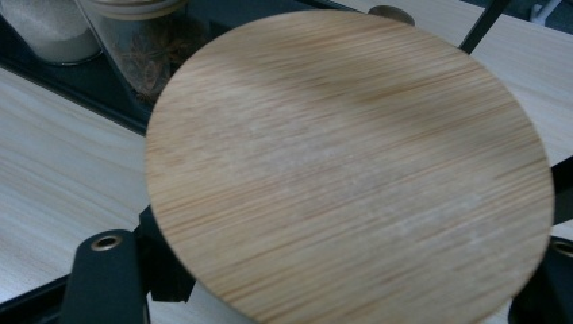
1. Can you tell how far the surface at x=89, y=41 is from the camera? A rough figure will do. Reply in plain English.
Looks like 211mm.
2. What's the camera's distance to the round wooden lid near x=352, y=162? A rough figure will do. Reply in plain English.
It's about 62mm away.
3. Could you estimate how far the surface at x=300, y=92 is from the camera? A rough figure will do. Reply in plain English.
70mm, roughly.
